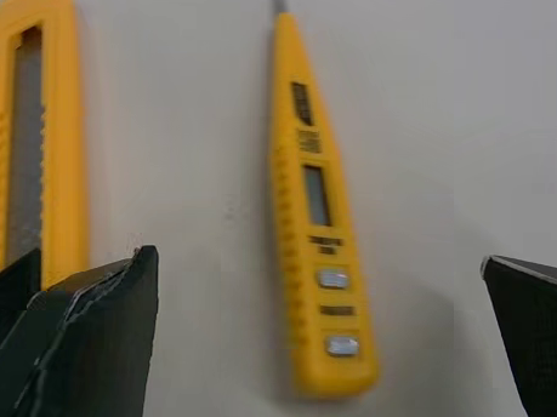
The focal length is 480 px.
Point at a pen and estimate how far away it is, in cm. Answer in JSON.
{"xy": [316, 227], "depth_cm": 11.2}
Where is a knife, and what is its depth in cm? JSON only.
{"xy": [20, 167], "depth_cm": 12.7}
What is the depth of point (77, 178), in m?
0.124
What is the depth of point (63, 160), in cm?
12.4
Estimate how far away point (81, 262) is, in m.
0.114
